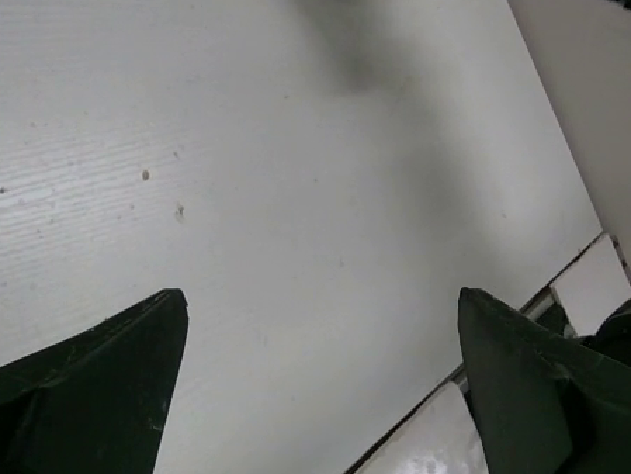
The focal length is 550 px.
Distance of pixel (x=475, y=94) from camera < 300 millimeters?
no
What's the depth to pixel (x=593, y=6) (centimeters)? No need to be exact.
64 centimeters
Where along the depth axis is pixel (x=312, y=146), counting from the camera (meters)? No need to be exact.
0.39 meters
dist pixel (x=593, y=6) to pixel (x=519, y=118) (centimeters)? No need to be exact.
17 centimeters
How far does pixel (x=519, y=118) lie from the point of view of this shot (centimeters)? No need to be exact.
62 centimeters
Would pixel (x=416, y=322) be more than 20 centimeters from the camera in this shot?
yes
